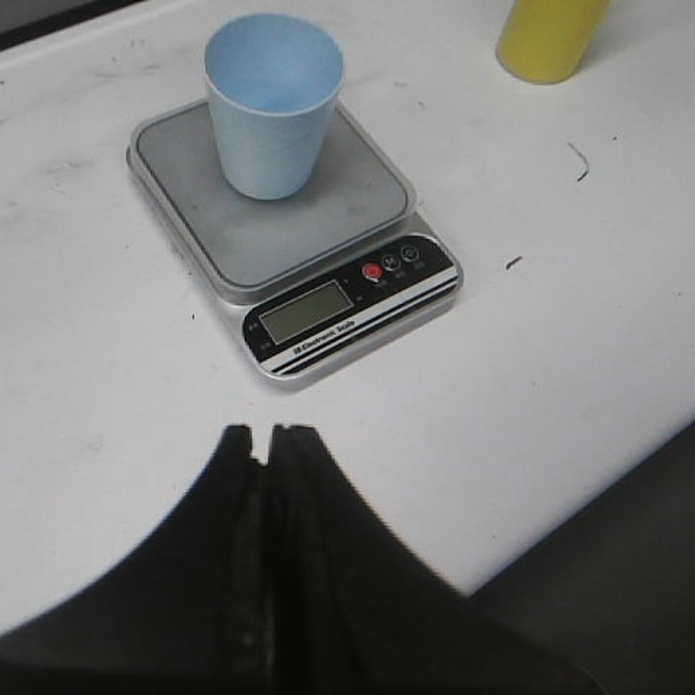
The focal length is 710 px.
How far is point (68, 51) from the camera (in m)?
0.549
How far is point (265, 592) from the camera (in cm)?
8.2
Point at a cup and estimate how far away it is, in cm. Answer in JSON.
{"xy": [274, 65], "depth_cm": 41.6}
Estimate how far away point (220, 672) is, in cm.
5.5
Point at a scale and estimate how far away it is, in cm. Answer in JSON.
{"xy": [320, 274], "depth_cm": 43.2}
